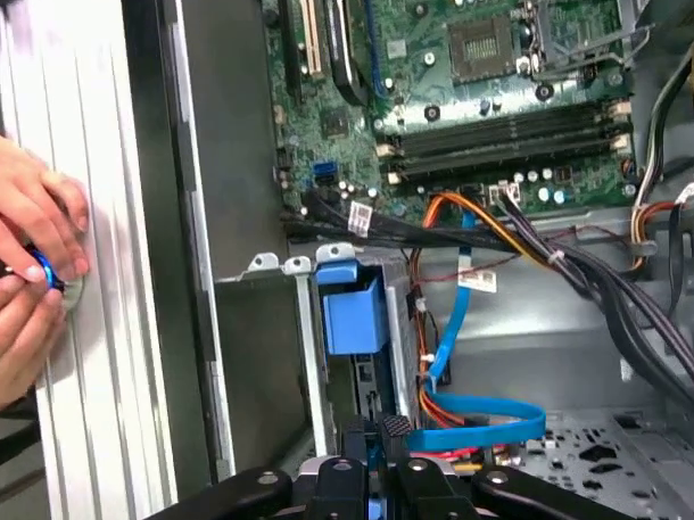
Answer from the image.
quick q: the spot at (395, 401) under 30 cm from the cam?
Yes
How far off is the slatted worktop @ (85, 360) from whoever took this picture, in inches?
Looks like 16.8 in.
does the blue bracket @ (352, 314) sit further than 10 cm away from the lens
Yes
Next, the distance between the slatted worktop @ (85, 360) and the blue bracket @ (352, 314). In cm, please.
~35.0 cm
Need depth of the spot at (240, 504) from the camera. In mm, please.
97 mm.
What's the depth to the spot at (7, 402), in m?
0.407 m or so.
